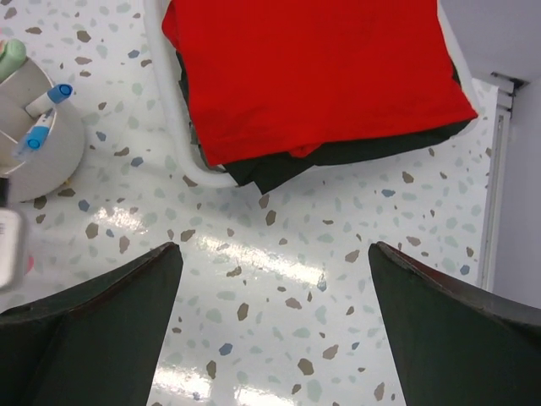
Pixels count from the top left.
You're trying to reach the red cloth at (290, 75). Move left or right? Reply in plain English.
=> In this image, the red cloth at (290, 75) sits on the gripper's right.
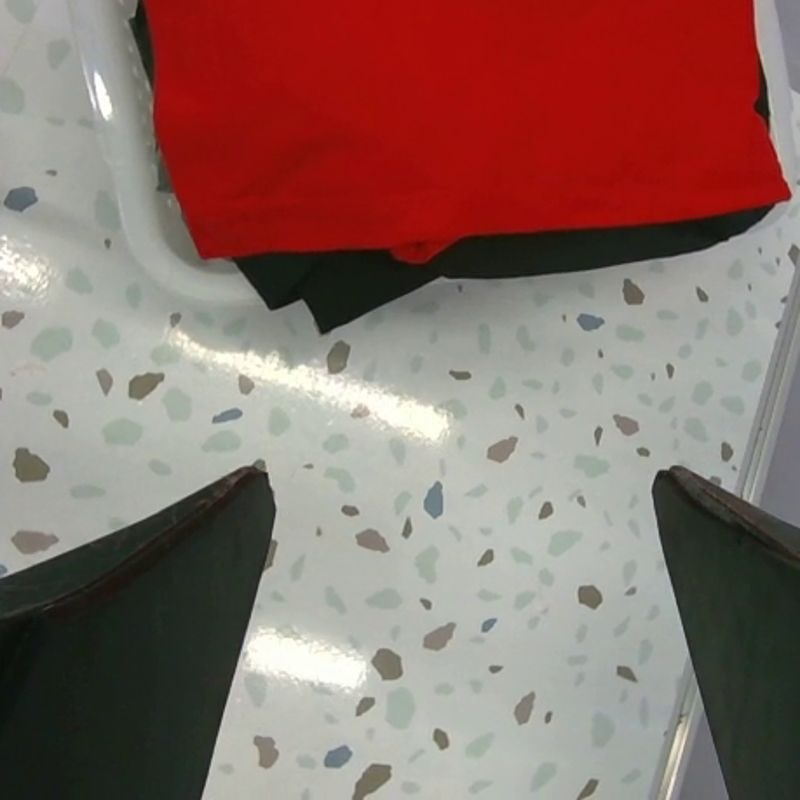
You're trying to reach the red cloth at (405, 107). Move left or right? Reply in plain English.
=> In this image, the red cloth at (405, 107) sits on the gripper's left.
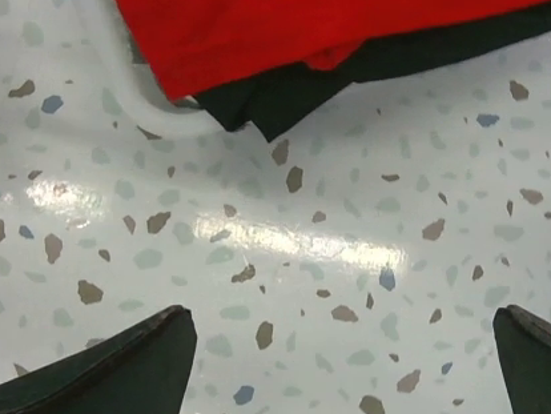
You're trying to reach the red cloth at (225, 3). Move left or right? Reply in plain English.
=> In this image, the red cloth at (225, 3) sits on the gripper's left.
